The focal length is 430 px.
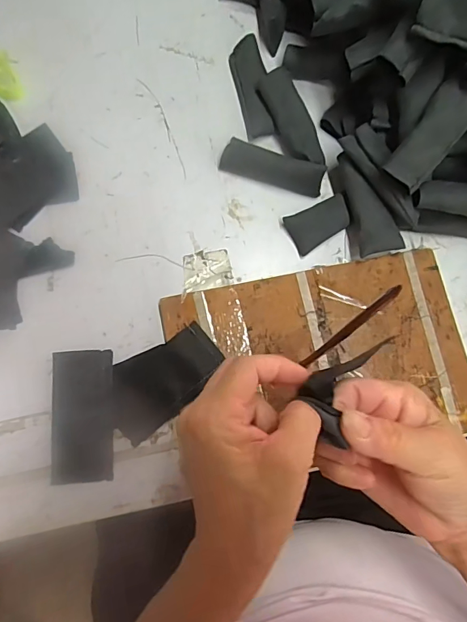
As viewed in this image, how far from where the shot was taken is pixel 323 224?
0.44 metres

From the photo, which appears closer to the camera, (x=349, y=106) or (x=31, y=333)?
(x=31, y=333)

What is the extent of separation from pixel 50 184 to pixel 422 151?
0.35m

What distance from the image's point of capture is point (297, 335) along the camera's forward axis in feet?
1.34

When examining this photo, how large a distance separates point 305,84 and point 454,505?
446mm

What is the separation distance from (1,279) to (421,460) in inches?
15.21

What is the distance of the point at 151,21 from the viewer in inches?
19.54

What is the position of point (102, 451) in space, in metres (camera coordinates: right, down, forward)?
(-0.118, 0.126, 0.387)

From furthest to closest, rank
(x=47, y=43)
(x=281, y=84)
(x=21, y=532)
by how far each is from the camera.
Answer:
(x=47, y=43) → (x=281, y=84) → (x=21, y=532)

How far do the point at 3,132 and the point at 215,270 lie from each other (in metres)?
0.26

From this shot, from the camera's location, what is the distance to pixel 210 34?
0.49m

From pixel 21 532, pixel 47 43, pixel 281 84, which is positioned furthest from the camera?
pixel 47 43

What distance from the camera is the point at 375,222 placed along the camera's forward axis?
415 millimetres

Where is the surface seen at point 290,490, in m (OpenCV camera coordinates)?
(0.027, 0.086, 0.208)

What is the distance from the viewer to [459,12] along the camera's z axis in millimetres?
330

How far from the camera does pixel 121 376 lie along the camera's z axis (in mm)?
398

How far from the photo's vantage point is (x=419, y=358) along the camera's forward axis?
0.41 metres

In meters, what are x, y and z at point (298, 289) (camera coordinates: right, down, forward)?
(0.063, -0.020, 0.419)

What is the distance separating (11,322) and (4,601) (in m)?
0.98

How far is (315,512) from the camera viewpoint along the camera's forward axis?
42.3 cm

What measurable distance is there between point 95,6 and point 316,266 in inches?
15.68

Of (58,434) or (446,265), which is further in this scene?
(446,265)

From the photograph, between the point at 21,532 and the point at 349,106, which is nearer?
the point at 21,532
